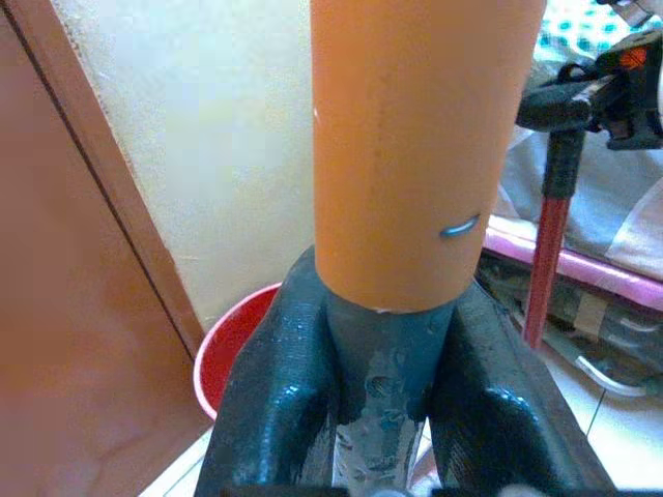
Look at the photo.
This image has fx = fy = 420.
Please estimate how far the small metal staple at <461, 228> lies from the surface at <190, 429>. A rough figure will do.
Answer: 0.90 meters or so.
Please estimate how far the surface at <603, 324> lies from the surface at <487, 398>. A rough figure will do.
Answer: 0.84 meters or so.
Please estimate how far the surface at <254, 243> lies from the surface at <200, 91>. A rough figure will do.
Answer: 0.28 meters or so.
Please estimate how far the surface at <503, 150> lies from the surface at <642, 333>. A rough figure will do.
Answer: 0.86 meters or so.
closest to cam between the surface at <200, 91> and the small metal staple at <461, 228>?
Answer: That's the small metal staple at <461, 228>.
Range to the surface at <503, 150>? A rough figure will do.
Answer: Roughly 0.06 meters from the viewpoint.
